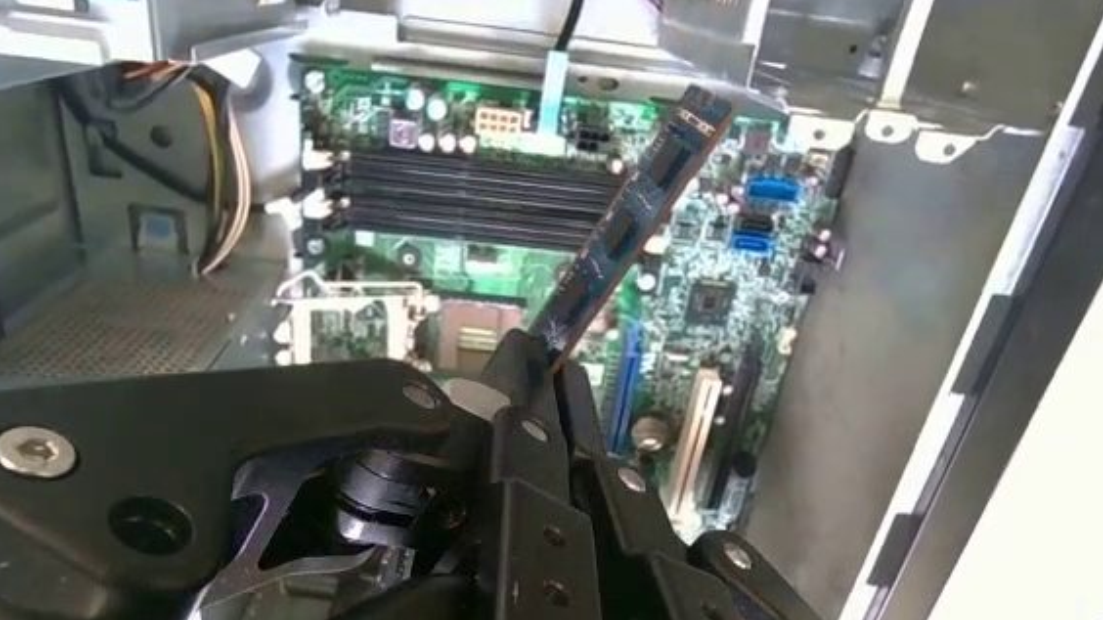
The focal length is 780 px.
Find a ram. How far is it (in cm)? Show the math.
Position in the image: (644, 200)
Opposite edges: (546, 352), (716, 93)
Apparent size = sqrt((716 - 546)^2 + (352 - 93)^2) = 310 px
Actual size ≈ 5.6 cm
Distance = focal length * actual size / apparent size = 780 * 5.6 / 310 = 14.1 cm
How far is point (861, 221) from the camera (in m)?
0.34
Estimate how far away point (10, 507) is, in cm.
6.3
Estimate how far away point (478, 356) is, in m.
0.39
